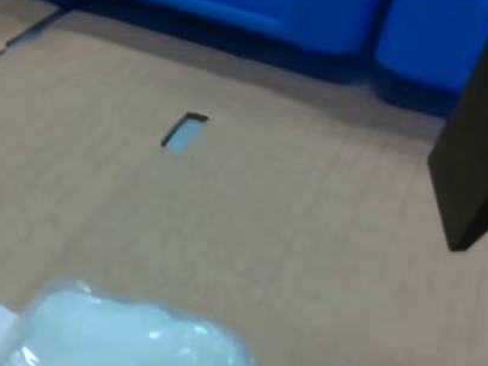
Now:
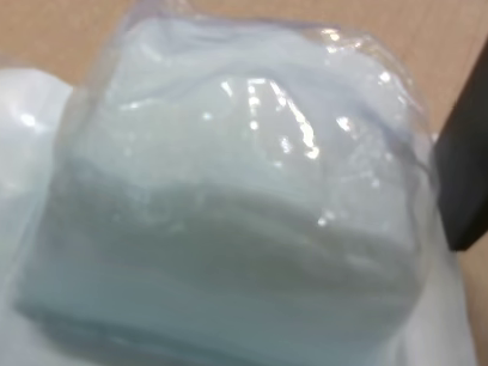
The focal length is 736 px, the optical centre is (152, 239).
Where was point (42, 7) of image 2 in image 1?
out of view
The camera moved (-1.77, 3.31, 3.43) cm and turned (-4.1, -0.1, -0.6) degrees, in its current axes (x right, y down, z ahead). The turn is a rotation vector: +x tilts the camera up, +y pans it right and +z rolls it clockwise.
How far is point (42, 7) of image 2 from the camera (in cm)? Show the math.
Same point in image 1: out of view, so can't triangulate
Depth ≈ 16.7 cm
